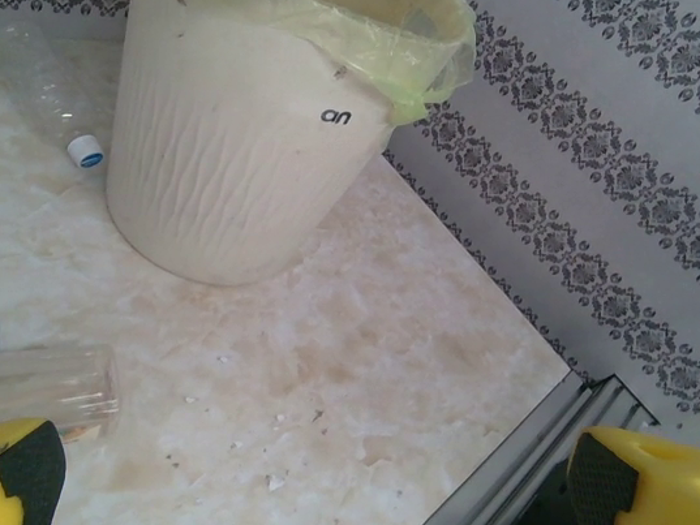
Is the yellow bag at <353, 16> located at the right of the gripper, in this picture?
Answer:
Yes
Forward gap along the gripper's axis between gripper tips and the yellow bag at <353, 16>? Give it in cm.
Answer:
26.4 cm
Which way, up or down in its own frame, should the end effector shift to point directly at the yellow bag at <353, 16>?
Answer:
Up
